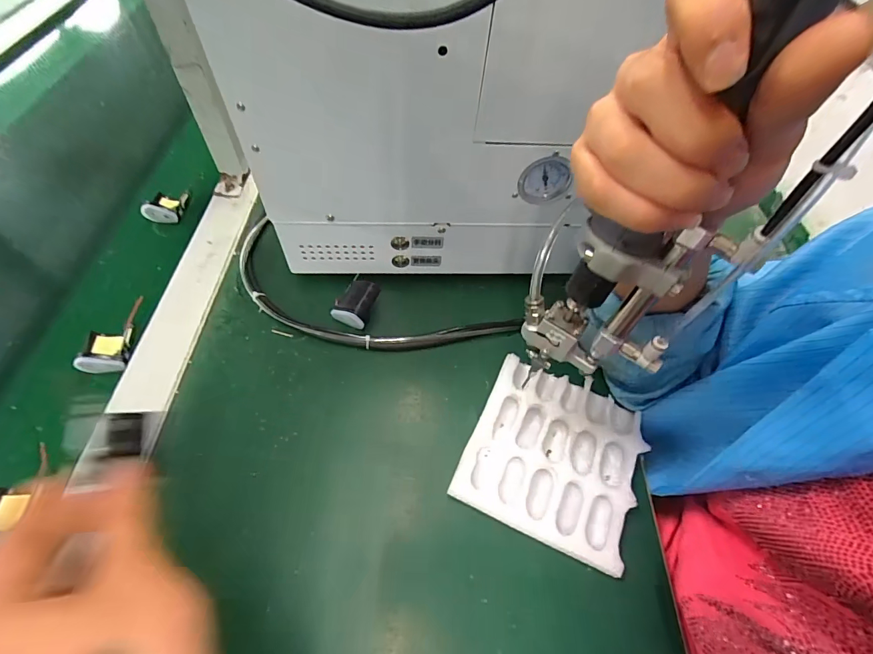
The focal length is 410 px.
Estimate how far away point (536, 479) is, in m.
0.317
